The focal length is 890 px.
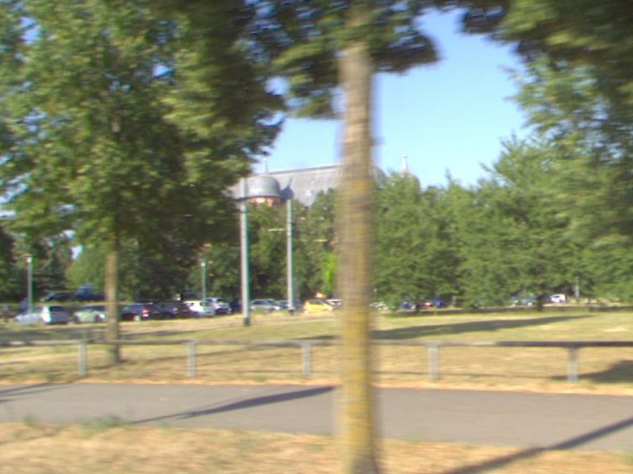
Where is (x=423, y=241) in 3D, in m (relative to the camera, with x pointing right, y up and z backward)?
(6.09, -0.20, -50.42)

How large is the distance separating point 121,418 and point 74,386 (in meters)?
5.15

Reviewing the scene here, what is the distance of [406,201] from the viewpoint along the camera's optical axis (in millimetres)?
54405

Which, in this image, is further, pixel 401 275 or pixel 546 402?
pixel 401 275

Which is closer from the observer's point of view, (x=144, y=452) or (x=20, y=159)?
(x=144, y=452)

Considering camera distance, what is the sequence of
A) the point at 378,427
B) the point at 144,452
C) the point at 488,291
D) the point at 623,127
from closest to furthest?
the point at 378,427, the point at 144,452, the point at 623,127, the point at 488,291

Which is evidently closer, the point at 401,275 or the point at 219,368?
the point at 219,368

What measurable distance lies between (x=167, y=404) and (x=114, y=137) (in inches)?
331

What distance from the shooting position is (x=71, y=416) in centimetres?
1195

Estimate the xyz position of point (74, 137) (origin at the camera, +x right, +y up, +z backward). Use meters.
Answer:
(-4.29, 1.72, -17.76)

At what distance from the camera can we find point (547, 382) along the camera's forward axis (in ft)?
42.5

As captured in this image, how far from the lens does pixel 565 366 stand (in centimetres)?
1460

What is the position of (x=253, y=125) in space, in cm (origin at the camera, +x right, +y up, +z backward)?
(-56, 102, -892)

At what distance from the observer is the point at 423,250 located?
187ft

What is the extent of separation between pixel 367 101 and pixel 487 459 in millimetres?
3163

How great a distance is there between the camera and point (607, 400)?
10859 mm

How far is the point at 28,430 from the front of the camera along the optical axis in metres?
10.9

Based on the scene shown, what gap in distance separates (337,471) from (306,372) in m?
8.62

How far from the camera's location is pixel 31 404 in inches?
531

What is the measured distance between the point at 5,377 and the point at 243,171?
5.68 metres

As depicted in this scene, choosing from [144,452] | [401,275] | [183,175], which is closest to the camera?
[144,452]

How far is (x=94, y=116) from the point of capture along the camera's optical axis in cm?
1748

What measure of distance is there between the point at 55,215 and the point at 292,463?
1308 centimetres
